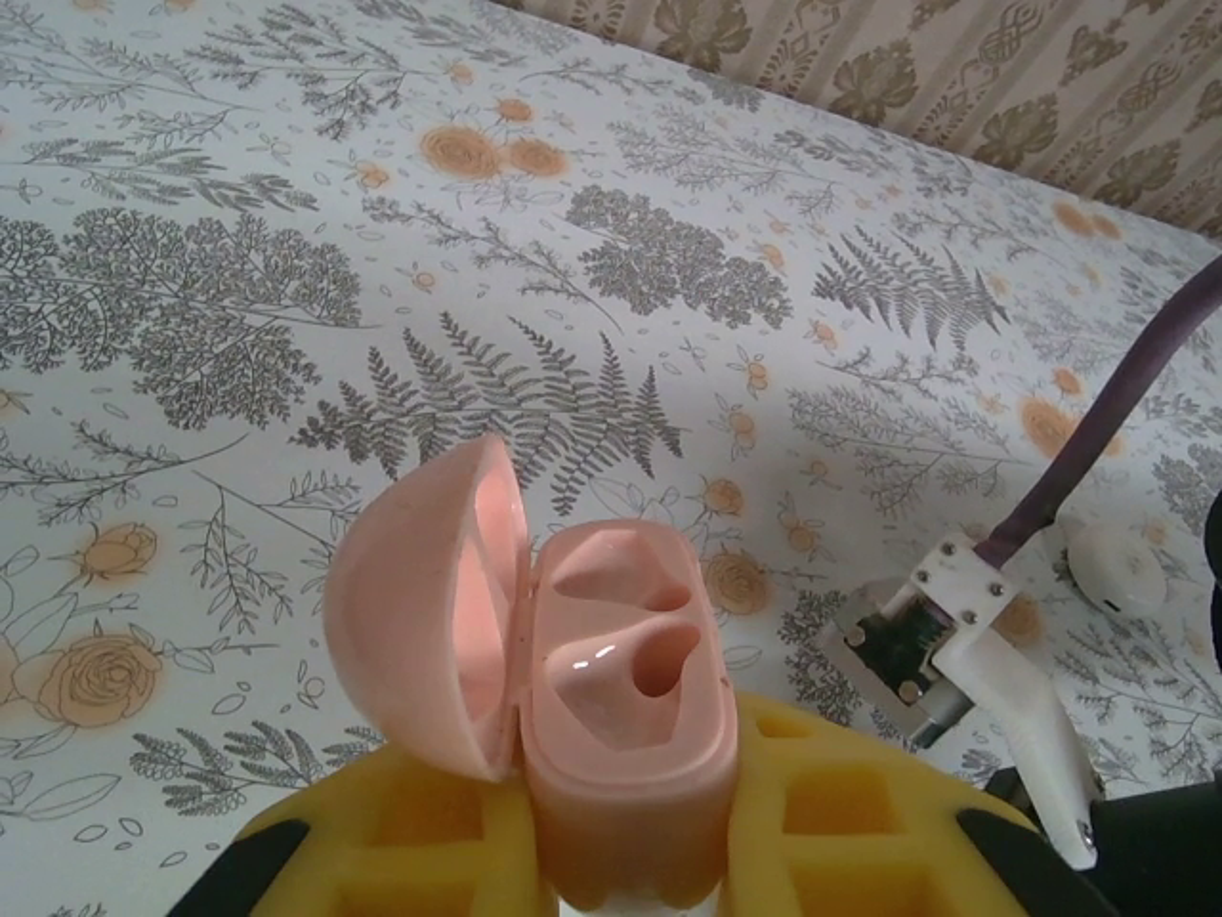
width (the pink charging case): 1.8 inches.
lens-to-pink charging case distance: 3.0 inches.
